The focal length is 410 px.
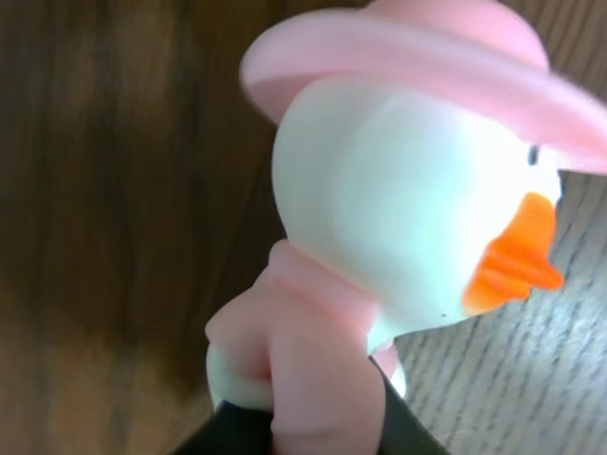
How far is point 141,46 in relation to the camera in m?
0.103

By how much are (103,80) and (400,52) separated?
0.078 m

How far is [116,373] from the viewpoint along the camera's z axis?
0.120 meters

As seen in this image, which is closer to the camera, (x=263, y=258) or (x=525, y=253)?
(x=525, y=253)

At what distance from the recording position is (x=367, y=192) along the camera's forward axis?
72 millimetres

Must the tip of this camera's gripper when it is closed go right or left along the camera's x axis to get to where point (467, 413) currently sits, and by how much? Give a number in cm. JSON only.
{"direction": "right", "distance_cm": 4.6}

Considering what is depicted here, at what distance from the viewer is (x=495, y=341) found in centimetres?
11.3

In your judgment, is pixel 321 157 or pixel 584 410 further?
pixel 584 410

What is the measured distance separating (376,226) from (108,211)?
7.6cm

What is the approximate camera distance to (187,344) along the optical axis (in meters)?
0.117

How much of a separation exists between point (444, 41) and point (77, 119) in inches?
3.61

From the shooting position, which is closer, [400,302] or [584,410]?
[400,302]

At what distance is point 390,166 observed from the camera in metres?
0.071

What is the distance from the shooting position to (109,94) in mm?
106

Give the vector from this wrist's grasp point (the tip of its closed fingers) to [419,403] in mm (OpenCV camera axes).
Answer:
(32, 16, 22)

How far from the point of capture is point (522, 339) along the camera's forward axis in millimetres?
113

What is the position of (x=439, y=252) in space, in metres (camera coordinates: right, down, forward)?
(0.024, 0.004, 0.072)

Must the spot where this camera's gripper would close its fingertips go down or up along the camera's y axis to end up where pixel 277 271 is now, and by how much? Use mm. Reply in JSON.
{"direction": "up", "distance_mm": 26}

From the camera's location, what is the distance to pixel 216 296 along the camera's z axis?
0.114 meters

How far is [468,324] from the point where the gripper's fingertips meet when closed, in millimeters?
48

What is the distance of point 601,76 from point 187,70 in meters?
0.104

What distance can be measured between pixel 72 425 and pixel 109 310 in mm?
40

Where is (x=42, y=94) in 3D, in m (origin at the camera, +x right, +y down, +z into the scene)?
(-0.068, -0.035, 0.107)

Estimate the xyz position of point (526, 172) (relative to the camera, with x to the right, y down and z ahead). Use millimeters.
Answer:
(41, -10, 73)

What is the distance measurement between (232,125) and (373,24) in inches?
1.92
